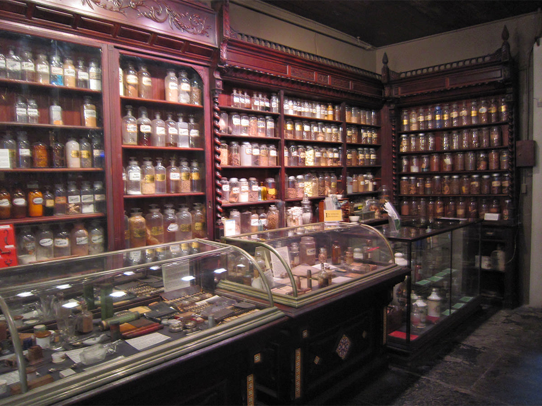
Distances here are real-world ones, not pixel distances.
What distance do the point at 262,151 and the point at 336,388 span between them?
2376 mm

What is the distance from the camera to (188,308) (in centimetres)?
198

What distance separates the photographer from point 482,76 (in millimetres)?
4578

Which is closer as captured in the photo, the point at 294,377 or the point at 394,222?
the point at 294,377

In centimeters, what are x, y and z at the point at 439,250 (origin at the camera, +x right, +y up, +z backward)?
(153, -43, -354)

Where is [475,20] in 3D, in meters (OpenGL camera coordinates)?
(2.51, 2.24, -4.78)

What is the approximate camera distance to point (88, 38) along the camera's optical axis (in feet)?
8.67

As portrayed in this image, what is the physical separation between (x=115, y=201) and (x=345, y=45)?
4.04 meters

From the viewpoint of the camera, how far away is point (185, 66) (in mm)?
3201

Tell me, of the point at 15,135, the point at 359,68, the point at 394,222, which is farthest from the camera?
the point at 359,68

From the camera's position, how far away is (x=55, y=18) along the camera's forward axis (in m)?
2.46

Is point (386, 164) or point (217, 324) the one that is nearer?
point (217, 324)

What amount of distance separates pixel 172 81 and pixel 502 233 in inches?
155

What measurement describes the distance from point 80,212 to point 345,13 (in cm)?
364

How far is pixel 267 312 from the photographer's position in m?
1.91

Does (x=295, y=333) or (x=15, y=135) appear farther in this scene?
(x=15, y=135)

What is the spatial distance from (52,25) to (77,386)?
2.24 metres

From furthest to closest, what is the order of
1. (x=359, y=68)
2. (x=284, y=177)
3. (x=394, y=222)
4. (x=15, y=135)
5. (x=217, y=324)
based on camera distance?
(x=359, y=68) > (x=284, y=177) > (x=394, y=222) > (x=15, y=135) > (x=217, y=324)

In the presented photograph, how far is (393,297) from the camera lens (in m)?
3.03

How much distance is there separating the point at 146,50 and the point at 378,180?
365 cm

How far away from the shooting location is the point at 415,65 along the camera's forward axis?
5.47 metres

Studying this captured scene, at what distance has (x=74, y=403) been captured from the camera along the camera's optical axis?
3.97 ft

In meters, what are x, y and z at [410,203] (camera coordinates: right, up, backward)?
(1.93, -0.01, -5.37)
